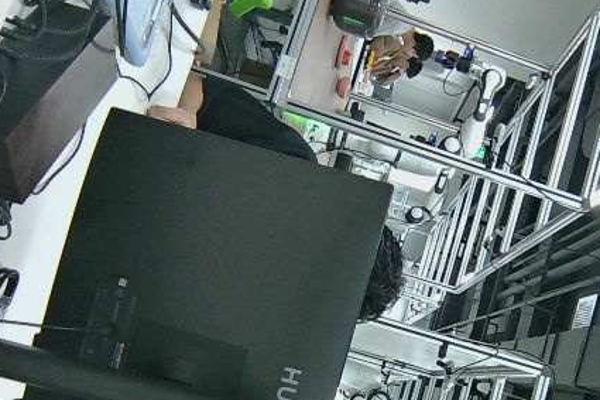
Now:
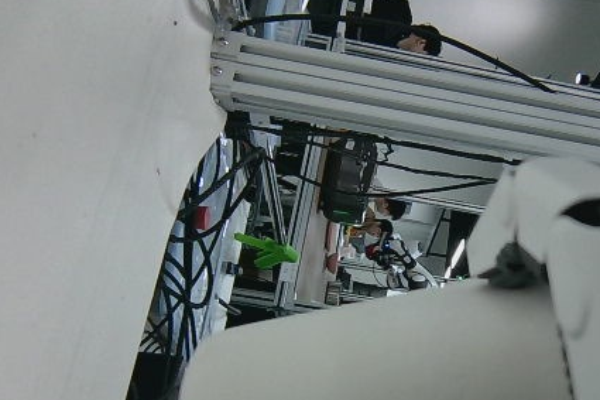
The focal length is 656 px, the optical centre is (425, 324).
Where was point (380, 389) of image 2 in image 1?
out of view
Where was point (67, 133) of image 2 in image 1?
out of view
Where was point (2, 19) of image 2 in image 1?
out of view
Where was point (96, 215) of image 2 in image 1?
out of view
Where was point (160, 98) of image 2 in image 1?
out of view
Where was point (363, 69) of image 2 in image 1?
out of view
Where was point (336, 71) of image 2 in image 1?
out of view
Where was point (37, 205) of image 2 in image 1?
out of view
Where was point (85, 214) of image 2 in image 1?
out of view
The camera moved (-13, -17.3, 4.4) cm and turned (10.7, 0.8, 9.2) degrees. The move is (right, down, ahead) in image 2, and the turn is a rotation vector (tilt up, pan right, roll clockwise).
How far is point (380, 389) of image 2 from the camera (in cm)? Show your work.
In image 1: out of view, so can't triangulate
Depth ≈ 12.2 cm
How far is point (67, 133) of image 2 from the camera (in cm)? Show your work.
In image 1: out of view, so can't triangulate
Depth ≈ 35.1 cm
